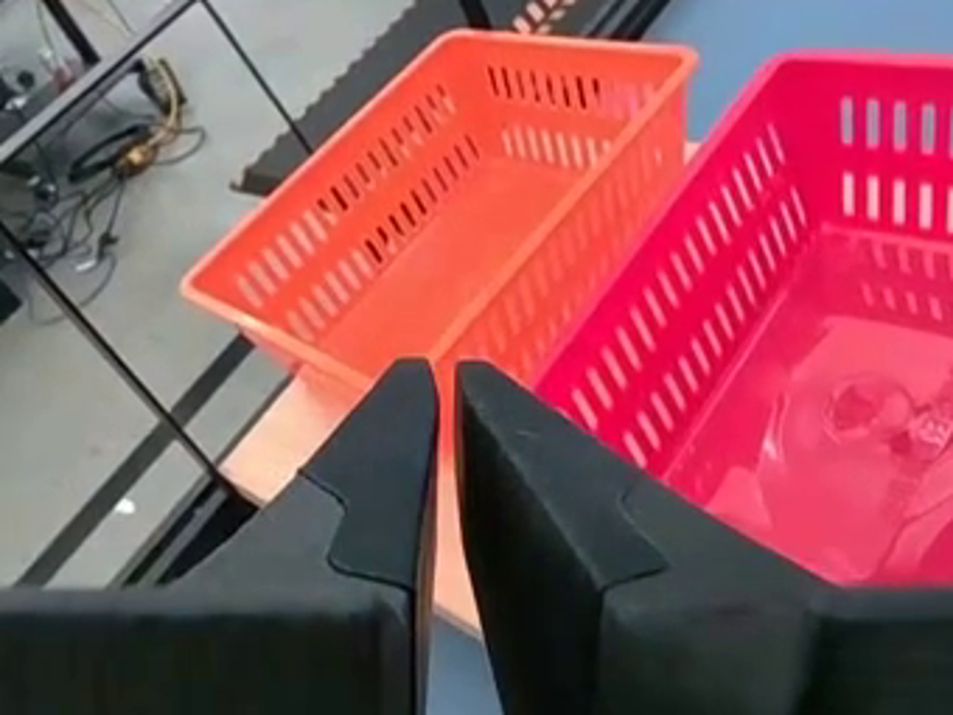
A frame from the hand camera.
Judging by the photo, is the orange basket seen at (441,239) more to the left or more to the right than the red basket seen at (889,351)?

left

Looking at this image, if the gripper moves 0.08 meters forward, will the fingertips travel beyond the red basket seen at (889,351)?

no

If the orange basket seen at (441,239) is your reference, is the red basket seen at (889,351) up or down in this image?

down

